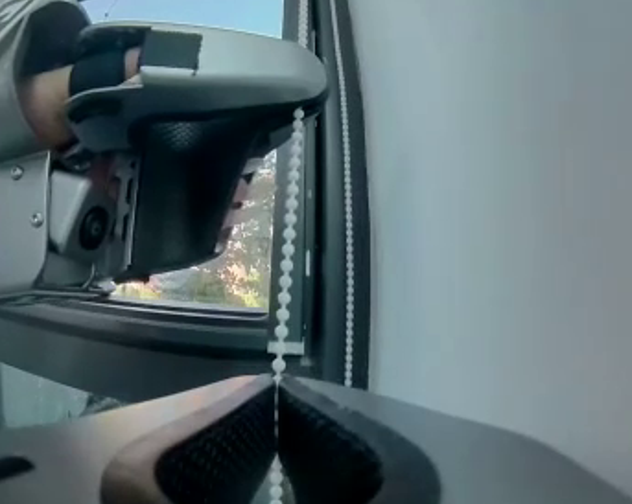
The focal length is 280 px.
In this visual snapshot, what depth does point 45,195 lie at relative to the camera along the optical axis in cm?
7.1

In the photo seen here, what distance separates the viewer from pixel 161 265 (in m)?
0.120

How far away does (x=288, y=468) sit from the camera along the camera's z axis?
9.4 centimetres

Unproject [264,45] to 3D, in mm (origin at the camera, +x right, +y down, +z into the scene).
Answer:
(-19, -84, 95)

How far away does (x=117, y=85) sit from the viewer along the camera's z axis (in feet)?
0.251

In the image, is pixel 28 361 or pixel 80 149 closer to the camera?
pixel 80 149

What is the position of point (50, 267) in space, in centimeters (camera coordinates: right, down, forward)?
(-9.5, 0.6, 7.4)

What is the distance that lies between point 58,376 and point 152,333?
15.7 centimetres

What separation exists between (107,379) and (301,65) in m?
0.329

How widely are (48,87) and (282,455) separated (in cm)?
18.0

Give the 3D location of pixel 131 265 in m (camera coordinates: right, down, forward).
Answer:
(-0.085, 0.007, 0.113)

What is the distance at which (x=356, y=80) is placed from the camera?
0.239 metres

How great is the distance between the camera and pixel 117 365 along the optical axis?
234 mm

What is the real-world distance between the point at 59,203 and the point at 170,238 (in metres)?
0.051

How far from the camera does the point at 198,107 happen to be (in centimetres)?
9.3

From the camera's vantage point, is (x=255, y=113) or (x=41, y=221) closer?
(x=41, y=221)

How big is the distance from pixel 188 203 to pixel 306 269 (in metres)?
0.145

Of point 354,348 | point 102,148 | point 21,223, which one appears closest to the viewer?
point 21,223

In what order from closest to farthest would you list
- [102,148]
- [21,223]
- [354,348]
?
[21,223]
[102,148]
[354,348]

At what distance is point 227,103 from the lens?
0.313ft

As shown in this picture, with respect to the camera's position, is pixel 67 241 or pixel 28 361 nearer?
pixel 67 241

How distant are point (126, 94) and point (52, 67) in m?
0.047

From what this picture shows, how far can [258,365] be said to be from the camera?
9.57 inches
